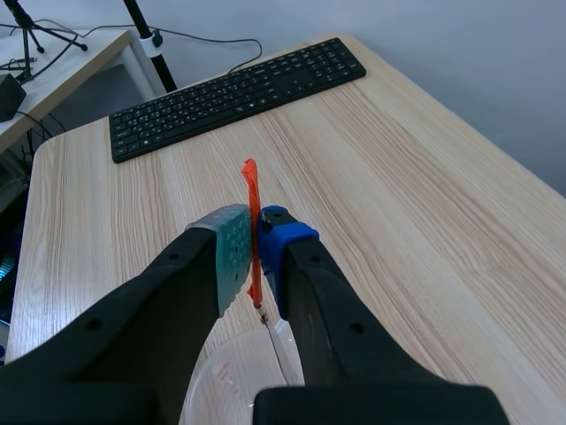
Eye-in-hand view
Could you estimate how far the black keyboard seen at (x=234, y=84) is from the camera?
Approximately 22.9 inches
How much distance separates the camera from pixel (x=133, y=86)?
Approximately 37.4 inches
